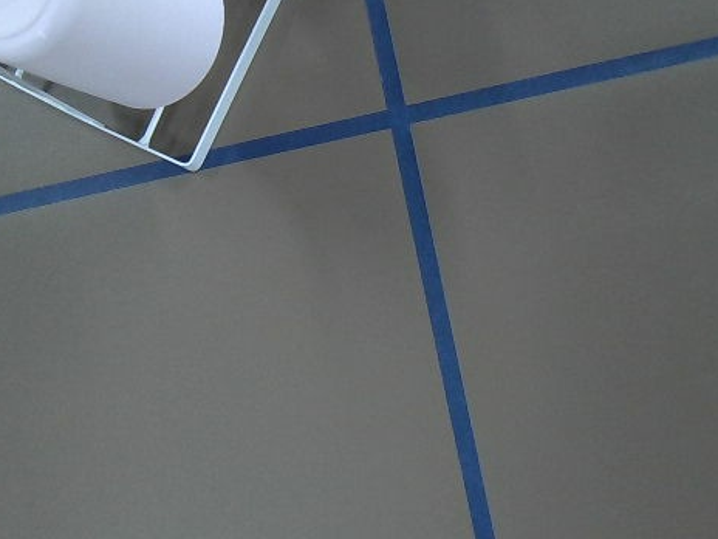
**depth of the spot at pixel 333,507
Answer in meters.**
0.377 m

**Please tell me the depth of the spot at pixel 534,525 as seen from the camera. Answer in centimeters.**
36.6 cm

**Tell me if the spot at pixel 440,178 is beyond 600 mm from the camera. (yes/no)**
no

